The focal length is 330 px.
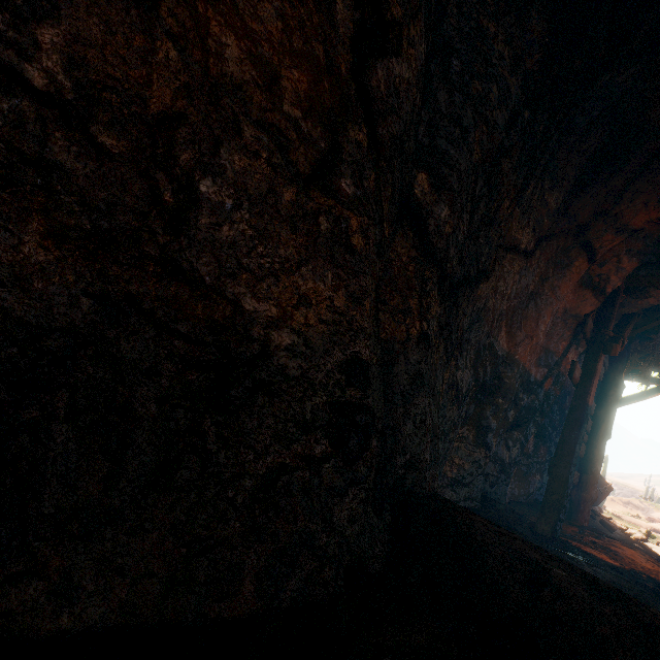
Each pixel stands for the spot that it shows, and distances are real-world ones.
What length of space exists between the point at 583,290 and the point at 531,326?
125 centimetres

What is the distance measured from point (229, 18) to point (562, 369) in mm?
6565

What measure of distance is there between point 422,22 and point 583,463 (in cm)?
764

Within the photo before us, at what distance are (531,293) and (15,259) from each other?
188 inches

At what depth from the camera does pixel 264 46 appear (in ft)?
3.92

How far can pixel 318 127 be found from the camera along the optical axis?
1.33 metres

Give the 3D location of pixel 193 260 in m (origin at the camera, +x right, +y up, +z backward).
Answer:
(-0.46, 0.23, -1.10)

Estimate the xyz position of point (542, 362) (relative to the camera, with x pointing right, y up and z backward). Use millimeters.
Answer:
(3146, -480, -4875)

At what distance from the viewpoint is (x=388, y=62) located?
1.49 metres

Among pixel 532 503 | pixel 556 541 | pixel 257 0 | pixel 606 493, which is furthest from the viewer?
pixel 606 493

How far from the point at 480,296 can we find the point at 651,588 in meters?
4.21

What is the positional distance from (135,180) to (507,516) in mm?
5659

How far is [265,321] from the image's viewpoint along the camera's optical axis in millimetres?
1160

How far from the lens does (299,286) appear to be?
127cm

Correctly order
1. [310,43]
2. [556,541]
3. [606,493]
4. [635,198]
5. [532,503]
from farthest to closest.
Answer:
[606,493] → [532,503] → [556,541] → [635,198] → [310,43]

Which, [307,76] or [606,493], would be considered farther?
[606,493]

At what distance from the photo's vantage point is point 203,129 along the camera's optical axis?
3.70 feet

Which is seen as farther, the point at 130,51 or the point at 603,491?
the point at 603,491

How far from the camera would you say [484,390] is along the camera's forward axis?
4.30 meters

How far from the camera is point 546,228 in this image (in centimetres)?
397

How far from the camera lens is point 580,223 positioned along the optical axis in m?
4.12

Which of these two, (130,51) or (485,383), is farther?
(485,383)

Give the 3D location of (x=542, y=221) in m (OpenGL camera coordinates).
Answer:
(2.50, 1.28, -3.88)
